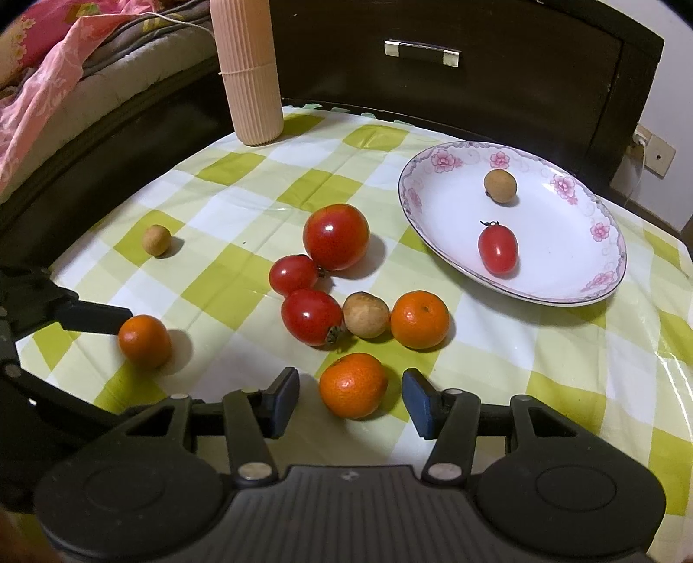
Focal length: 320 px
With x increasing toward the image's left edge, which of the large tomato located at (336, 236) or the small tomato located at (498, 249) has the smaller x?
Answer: the small tomato
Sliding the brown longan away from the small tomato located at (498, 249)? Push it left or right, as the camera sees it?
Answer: left
